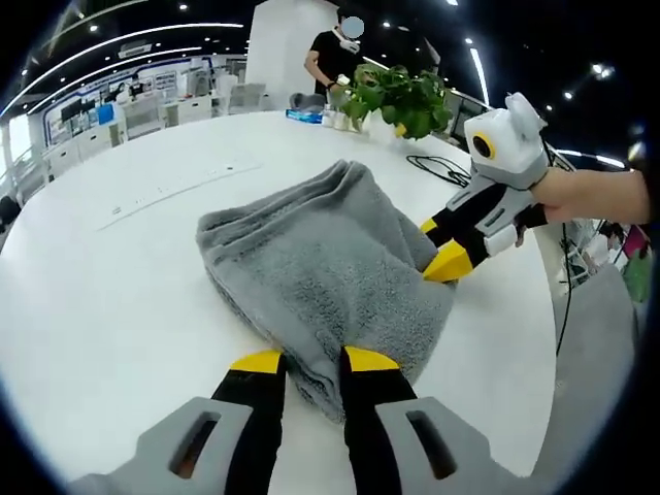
depth from camera for the spot at (x=481, y=143)
approx. 14.4cm

I'm trying to figure out how much farther back the leafy green plant at (x=397, y=98) is than the thick grey terry towel at (x=325, y=273). Any idea?
approx. 34.9cm

How far off is the spot at (x=473, y=237) from the thick grey terry towel at (x=325, y=273)?
approx. 12.6cm

How far do you reckon the leafy green plant at (x=397, y=98) is from the spot at (x=481, y=143)?
approx. 48.4cm

Is the spot at (x=362, y=284) or the spot at (x=425, y=266) the nearer one?
the spot at (x=362, y=284)

What's the depth of the spot at (x=421, y=216) in this frame?
approx. 31.1cm

